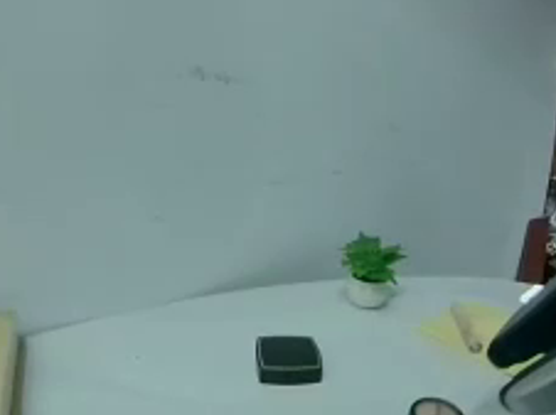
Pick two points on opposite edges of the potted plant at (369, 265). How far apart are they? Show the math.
Physical size ≈ 9.7 cm
Edges: (356, 302), (378, 240)
Apparent size = √((378 − 356)² + (302 − 240)²) = 66 px
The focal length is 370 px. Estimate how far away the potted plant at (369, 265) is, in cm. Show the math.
Distance from the camera = focal length × physical size ÷ apparent size = 370 × 9.7 ÷ 66 = 54.4 cm
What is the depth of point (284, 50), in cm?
52.3
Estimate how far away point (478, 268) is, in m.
1.25
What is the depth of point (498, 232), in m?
1.30
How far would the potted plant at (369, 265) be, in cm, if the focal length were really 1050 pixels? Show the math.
Distance from the camera = focal length × physical size ÷ apparent size = 1050 × 9.7 ÷ 66 = 154.3 cm
